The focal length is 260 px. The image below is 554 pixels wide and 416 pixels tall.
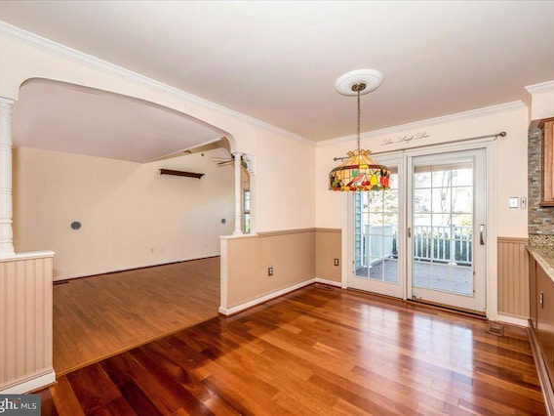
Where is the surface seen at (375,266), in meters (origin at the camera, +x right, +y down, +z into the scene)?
(1.53, 0.90, 4.05)

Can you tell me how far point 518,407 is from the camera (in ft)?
5.47

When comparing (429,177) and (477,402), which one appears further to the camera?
(429,177)

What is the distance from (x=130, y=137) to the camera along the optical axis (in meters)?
4.28

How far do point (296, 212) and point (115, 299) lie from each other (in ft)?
9.84

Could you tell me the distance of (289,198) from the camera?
421 cm

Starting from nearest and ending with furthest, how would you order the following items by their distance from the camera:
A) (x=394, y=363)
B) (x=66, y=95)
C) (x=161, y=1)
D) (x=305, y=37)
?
1. (x=161, y=1)
2. (x=305, y=37)
3. (x=394, y=363)
4. (x=66, y=95)

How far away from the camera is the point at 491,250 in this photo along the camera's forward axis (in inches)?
120

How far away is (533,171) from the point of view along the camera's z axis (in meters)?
2.77

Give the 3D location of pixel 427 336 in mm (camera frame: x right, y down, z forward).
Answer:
(1539, 1307, 2644)

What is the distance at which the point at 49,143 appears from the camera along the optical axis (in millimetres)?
4603

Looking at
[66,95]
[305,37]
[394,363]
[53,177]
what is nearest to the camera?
[305,37]

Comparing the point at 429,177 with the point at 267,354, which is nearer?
the point at 267,354

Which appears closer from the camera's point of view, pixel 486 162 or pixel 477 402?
pixel 477 402

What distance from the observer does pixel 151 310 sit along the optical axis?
3494mm

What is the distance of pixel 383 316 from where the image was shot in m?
3.14

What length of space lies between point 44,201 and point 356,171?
5.75 metres

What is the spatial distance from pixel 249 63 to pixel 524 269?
3.55m

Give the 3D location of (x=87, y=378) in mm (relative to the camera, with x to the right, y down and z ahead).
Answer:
(-1450, 1307, 2085)

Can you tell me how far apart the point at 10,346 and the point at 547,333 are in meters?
3.77

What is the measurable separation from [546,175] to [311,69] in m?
2.32

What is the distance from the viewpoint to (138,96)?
8.11 feet

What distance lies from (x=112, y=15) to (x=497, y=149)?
385 cm
